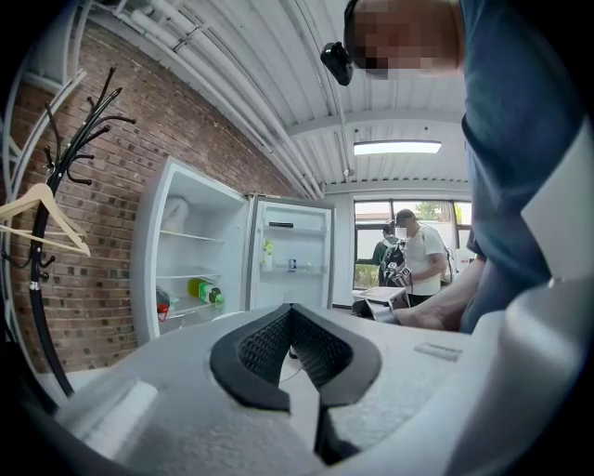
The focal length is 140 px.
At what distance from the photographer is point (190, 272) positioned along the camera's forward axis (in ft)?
2.694

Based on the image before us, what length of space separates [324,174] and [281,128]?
1692mm

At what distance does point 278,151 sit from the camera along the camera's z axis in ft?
5.576

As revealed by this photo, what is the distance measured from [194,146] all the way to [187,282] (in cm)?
107.4

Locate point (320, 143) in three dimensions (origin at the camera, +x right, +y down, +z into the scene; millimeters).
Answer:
(390, -1495, 1980)

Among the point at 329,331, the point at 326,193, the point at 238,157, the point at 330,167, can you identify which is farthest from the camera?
the point at 326,193

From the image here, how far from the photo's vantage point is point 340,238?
10.263ft

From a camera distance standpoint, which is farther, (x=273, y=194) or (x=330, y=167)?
(x=330, y=167)

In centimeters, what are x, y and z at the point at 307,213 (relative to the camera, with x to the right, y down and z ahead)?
(6.5, -13.5, 78.4)

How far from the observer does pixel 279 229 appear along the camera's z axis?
0.705 metres

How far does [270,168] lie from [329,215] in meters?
1.591

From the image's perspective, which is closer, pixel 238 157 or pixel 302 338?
pixel 302 338

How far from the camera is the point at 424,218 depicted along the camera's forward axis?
104.33 inches

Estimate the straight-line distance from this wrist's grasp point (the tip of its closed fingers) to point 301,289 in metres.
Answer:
0.663

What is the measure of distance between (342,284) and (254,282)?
2728 millimetres

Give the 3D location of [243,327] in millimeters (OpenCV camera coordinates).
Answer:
(-30, 52, 70)

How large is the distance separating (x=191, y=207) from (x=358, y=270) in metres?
3.278

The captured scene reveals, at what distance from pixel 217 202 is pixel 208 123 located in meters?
0.990

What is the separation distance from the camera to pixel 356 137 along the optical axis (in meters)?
1.723

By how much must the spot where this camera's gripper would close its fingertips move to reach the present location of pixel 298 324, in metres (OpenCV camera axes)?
(-0.006, 0.010, -0.019)

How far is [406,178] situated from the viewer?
2599mm

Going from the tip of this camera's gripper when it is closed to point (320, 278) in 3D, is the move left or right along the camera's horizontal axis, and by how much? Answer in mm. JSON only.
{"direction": "right", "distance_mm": 127}

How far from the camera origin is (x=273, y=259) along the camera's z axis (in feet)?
2.277

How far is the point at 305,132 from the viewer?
158.5 cm

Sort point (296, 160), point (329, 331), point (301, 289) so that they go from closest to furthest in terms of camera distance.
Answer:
point (329, 331) < point (301, 289) < point (296, 160)

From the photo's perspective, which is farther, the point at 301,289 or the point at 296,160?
the point at 296,160

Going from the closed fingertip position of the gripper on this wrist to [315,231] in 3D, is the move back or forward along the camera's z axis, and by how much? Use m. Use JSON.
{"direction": "forward", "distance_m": 0.647}
